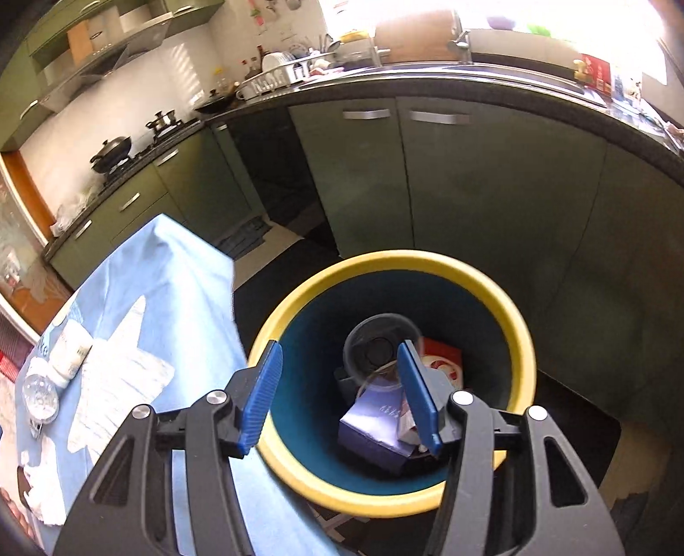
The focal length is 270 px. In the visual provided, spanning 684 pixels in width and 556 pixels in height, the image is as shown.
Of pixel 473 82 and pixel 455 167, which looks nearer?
pixel 473 82

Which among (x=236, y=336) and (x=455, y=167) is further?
(x=455, y=167)

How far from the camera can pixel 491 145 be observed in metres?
0.365

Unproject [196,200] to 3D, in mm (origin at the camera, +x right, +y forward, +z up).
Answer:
(-870, 1379, 468)

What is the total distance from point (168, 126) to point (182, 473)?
1.849 metres

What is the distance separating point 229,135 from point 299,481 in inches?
55.73

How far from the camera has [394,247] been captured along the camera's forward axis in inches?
31.82

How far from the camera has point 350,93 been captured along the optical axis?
49.9cm

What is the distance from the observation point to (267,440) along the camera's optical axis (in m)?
0.164

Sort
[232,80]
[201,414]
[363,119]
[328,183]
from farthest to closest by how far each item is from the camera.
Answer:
[232,80], [328,183], [363,119], [201,414]

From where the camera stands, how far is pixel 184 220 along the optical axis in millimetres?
1373

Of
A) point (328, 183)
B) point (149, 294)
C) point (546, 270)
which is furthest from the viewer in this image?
point (328, 183)

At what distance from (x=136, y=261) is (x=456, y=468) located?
1.390 feet

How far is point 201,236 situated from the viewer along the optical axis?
1.494 m

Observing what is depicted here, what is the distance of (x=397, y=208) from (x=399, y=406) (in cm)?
54.0

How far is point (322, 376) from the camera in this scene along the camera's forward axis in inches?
11.70

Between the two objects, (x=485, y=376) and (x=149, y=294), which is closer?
(x=485, y=376)

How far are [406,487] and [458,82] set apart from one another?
21.21 inches

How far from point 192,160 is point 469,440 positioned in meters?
1.665

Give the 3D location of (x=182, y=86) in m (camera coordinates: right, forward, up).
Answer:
(-1.165, 1.308, 1.424)

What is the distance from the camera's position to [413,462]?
209 mm

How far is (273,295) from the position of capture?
1182 millimetres

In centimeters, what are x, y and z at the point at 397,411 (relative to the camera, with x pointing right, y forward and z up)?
(5.7, 24.2, -13.5)
